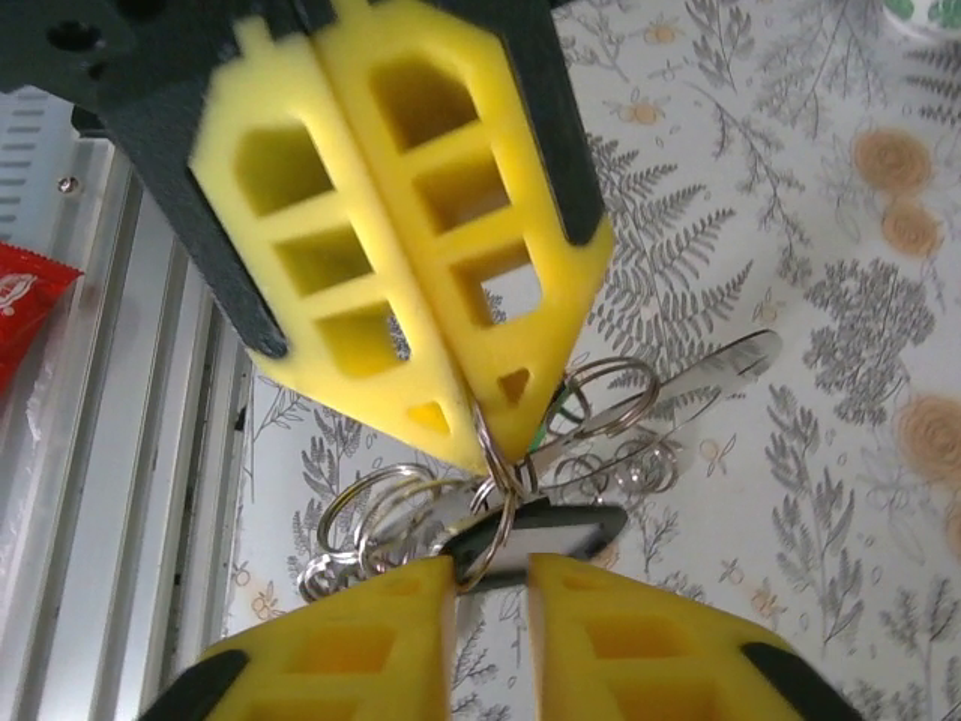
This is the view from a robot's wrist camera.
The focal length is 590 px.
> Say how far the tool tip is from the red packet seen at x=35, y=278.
10.7 inches.
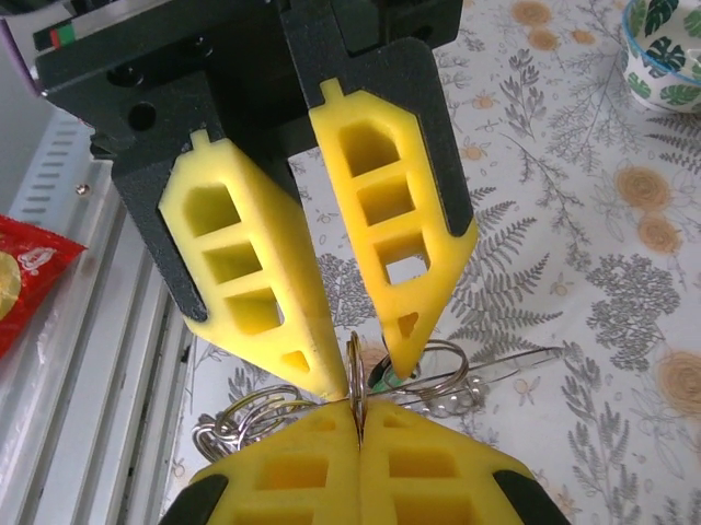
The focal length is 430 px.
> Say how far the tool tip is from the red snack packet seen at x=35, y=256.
10.8 inches.
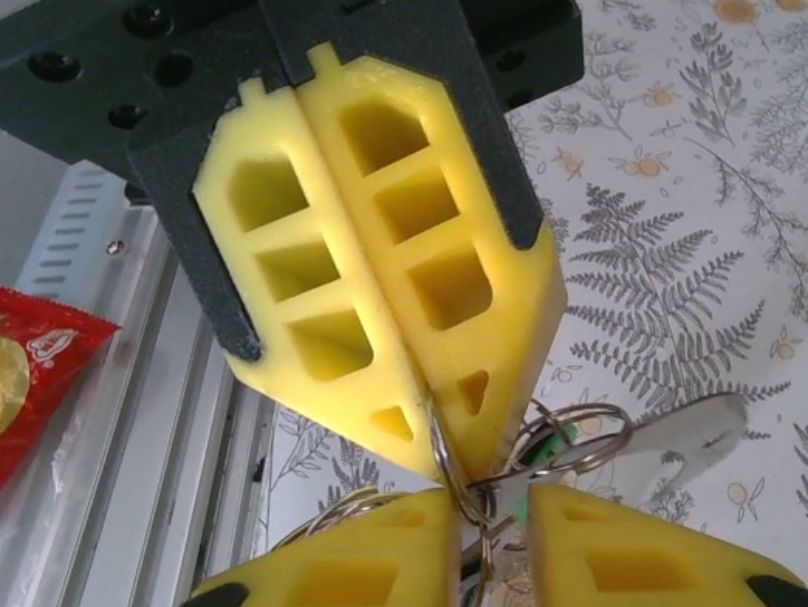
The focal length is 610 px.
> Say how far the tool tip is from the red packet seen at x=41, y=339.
11.0 inches.
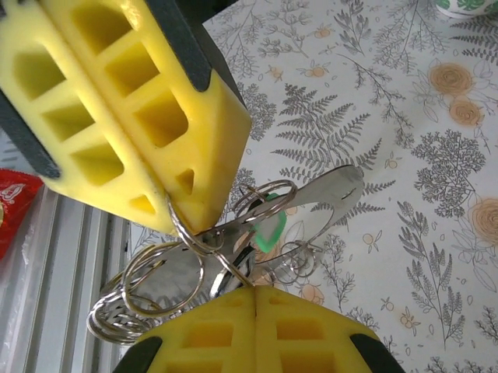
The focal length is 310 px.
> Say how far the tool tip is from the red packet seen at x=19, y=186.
11.1 inches.
